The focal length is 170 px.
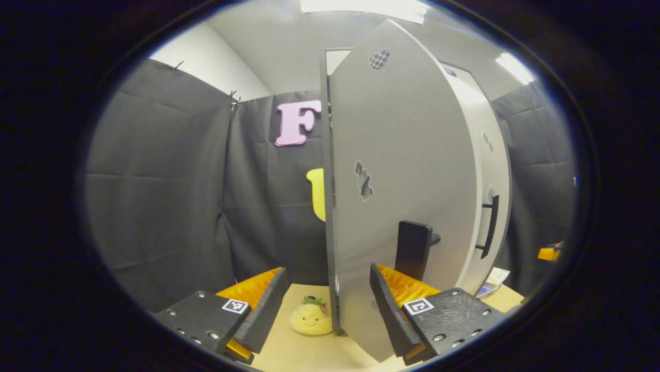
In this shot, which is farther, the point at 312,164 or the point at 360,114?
the point at 312,164

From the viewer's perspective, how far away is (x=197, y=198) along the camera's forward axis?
646 millimetres

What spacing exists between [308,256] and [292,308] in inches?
14.34

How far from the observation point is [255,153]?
0.86m

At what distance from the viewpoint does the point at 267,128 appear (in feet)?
2.89

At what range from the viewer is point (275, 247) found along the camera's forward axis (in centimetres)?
82.0

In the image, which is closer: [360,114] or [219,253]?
[360,114]

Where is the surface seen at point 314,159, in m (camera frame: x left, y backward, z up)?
(0.079, -0.858, 0.169)

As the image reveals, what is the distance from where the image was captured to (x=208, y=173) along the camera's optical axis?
2.401 ft

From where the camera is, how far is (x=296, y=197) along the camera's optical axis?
2.770 feet

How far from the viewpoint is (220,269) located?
0.66 metres

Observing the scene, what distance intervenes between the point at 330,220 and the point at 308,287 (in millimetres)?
805

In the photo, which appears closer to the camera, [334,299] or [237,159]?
[334,299]

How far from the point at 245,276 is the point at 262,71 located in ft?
9.16

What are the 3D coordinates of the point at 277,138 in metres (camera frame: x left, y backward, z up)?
(0.302, -0.875, 0.321)

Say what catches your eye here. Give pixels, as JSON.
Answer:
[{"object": "cabinet door", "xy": [402, 170]}]

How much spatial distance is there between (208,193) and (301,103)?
0.81m

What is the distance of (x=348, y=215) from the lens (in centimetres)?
28.9
